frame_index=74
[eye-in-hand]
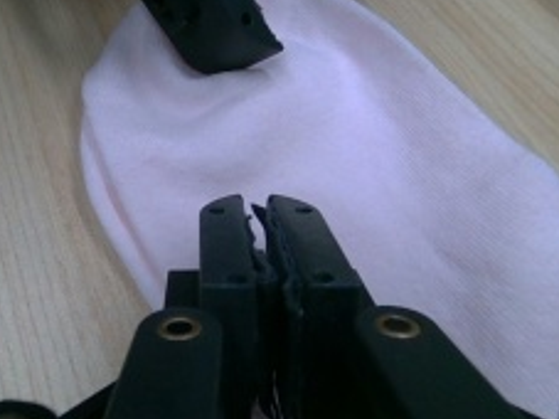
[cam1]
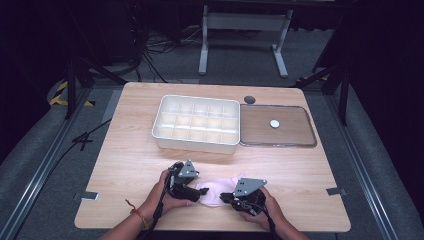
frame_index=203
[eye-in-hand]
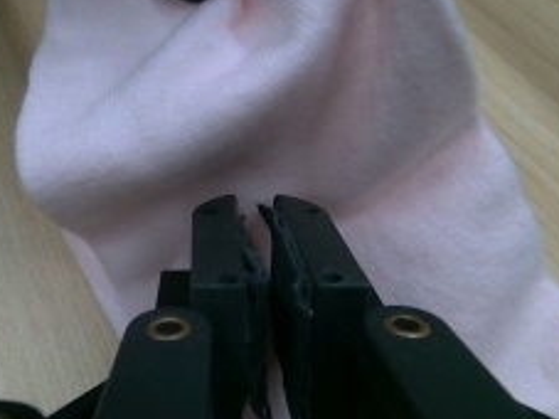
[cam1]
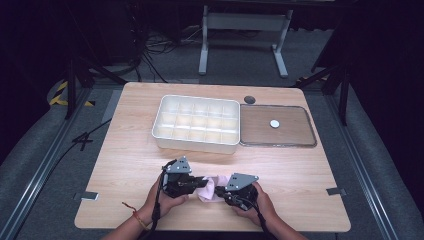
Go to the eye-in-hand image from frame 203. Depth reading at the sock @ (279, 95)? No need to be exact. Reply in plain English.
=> Somewhere near 8 cm.
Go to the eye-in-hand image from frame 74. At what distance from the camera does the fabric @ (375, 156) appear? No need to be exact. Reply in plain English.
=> It's about 12 cm away.
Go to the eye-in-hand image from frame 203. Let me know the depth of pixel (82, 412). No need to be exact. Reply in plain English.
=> Roughly 6 cm from the viewpoint.
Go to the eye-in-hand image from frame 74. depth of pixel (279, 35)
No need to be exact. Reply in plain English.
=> About 14 cm.
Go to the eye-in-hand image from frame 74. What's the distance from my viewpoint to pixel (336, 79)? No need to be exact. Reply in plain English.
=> Roughly 13 cm.
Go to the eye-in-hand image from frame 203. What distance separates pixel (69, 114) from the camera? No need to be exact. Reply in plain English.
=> Approximately 8 cm.
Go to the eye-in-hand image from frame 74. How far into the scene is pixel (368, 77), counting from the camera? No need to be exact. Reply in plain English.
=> The camera is 13 cm from pixel (368, 77).
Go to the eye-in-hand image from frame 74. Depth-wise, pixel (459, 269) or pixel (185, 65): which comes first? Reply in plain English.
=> I'd say pixel (459, 269).
